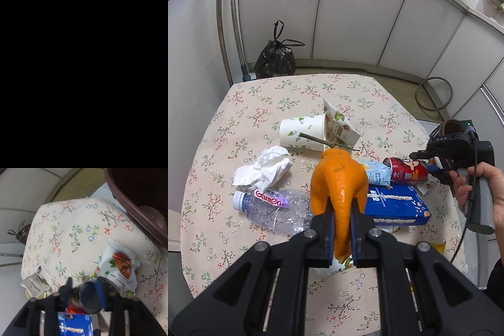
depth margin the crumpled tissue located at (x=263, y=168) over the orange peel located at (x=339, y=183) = 12 centimetres.
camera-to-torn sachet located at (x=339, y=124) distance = 27 centimetres.
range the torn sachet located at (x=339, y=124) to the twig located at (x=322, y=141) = 5 centimetres.
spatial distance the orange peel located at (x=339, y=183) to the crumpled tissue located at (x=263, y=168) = 17 centimetres.
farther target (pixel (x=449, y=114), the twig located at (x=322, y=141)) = Pixel (x=449, y=114).
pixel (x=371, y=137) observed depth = 34 centimetres.
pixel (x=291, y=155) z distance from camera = 29 centimetres.
